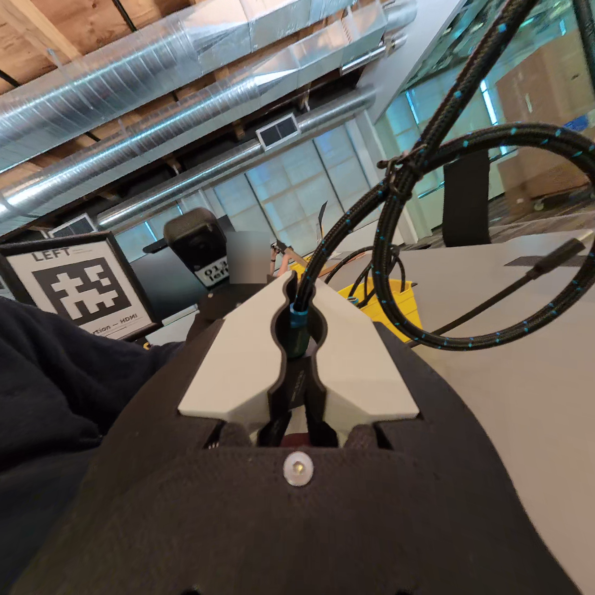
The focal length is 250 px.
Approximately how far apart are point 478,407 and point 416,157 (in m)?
0.300

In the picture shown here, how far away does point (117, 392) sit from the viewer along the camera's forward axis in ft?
1.261

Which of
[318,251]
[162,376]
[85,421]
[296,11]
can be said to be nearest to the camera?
[162,376]

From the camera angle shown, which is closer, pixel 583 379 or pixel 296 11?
pixel 583 379

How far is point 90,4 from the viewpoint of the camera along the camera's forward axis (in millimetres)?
2039

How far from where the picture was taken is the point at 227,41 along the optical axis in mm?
2209

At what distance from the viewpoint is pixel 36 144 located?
90.96 inches

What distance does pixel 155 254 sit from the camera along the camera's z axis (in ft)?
12.134

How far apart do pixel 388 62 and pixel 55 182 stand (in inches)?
186.47

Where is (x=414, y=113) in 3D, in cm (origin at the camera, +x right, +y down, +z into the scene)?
(232.5, -364.9, 496.1)

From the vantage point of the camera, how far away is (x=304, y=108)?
4.588 meters

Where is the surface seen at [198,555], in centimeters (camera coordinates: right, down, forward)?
(-1.6, 4.1, 3.9)

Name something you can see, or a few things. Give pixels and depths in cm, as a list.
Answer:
- green plug (297,335): 13.5 cm
- framed marker board (74,286): 62.1 cm

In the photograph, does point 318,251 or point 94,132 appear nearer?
point 318,251

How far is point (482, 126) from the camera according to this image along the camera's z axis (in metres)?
4.839

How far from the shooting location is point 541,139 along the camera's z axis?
0.082 metres

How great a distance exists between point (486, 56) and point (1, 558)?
1.178 feet

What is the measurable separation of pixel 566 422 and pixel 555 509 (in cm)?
8.3
